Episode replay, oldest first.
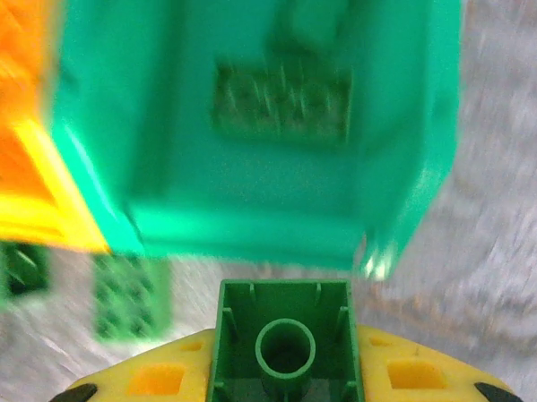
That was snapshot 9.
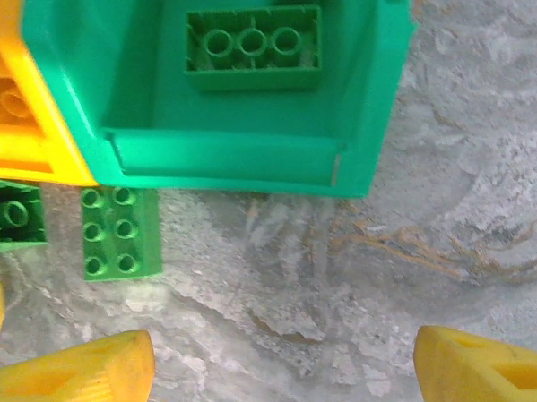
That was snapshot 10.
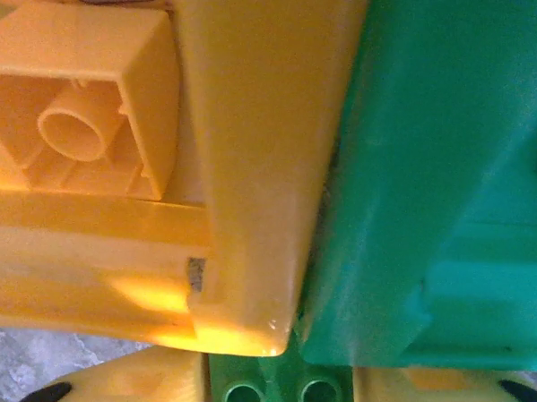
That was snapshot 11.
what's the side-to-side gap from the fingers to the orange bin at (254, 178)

I'd say 5 mm to the left.

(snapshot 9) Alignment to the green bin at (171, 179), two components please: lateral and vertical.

Just 56 mm to the left and 12 mm up.

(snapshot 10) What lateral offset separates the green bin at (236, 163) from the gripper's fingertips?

I'd say 19 mm to the left.

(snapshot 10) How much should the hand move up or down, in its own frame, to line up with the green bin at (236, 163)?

Just 29 mm up.

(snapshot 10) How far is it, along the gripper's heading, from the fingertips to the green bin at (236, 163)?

Roughly 70 mm ahead of the tips.

